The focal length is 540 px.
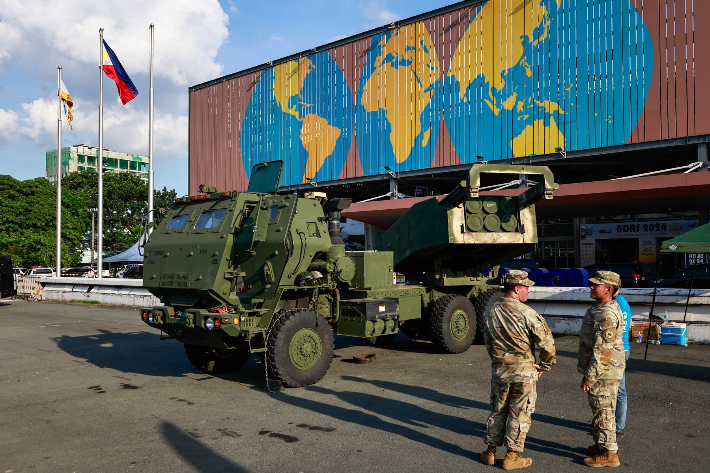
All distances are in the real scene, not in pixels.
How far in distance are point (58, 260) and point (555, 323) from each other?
22.6 meters

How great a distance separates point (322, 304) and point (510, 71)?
20813mm

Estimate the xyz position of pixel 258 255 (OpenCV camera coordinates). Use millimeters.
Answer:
(-1340, 265, 7488)

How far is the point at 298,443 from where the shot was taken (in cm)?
521

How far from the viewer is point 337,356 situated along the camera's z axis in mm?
9742

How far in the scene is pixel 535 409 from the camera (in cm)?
626

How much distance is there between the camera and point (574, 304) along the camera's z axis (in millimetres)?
11938

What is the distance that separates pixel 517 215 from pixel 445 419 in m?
5.28

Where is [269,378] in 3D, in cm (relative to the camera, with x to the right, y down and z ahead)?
(-117, 195, 739)

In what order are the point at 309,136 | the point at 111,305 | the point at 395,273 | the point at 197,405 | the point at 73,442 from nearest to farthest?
the point at 73,442
the point at 197,405
the point at 395,273
the point at 111,305
the point at 309,136

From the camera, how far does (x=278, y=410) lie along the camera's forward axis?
251 inches

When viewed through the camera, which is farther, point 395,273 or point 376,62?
point 376,62

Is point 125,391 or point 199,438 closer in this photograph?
point 199,438

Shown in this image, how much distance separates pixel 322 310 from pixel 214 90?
33535 millimetres

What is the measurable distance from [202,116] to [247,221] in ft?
113

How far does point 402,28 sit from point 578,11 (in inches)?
359

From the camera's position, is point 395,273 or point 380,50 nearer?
point 395,273

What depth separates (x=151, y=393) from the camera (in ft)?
24.0

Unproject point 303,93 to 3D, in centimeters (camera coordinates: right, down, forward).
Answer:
(-318, -882, 3338)

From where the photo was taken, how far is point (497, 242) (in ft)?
32.3

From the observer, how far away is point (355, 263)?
9164 mm

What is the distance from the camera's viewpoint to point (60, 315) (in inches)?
693

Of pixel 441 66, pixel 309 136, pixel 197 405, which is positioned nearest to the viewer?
pixel 197 405
